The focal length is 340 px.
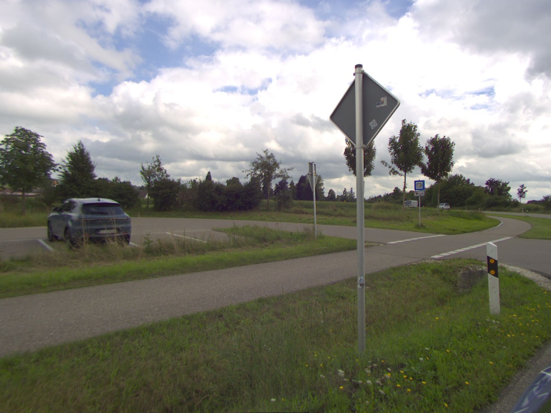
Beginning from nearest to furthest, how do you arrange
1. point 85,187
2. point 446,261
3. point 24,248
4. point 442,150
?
1. point 446,261
2. point 24,248
3. point 442,150
4. point 85,187

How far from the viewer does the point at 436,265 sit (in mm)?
8959

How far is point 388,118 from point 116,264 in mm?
7843

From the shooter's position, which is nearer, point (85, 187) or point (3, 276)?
point (3, 276)

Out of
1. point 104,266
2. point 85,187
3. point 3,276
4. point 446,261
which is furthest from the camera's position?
point 85,187

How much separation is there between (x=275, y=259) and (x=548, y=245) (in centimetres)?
1137

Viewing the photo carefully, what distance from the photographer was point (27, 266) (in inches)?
334

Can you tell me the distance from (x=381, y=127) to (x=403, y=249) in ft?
30.7

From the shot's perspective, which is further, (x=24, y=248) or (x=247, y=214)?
(x=247, y=214)

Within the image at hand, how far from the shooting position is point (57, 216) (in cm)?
1166

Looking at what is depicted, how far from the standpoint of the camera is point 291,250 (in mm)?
11038

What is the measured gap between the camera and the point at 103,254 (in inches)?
383

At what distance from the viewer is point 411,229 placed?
65.9 feet

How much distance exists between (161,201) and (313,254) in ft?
72.8

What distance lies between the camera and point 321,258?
33.1ft

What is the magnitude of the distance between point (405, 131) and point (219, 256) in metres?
19.4

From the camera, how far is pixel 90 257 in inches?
373

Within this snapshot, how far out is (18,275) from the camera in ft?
23.7

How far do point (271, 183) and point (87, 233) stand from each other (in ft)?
71.3

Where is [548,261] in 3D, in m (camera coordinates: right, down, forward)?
(7.57, 1.48, 9.48)

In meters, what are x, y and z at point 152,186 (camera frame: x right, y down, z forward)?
(-10.70, -1.71, 29.76)

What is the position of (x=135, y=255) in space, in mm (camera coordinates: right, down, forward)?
(-4090, 1394, 10057)

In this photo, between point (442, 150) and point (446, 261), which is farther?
point (442, 150)
